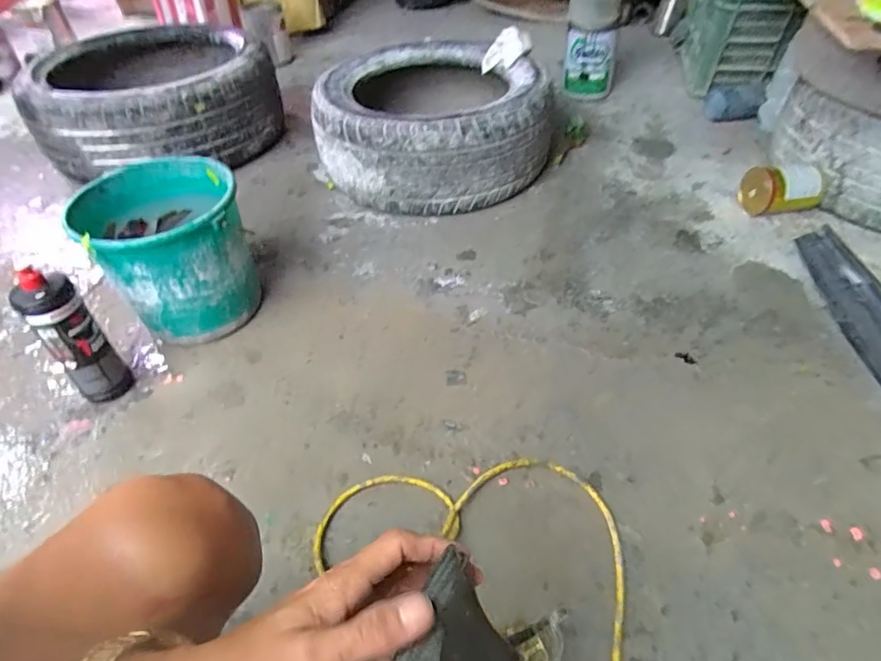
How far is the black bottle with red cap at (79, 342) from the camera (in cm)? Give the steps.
Opposite edges: (21, 268), (123, 395)
Physical size: about 26.8 cm
Size in pixels = sqrt((123 - 21)^2 + (395 - 268)^2) = 163 px
Focal length: about 520 px
Distance from the camera = focal length * physical size / size in pixels = 520 * 26.8 / 163 = 85.5 cm
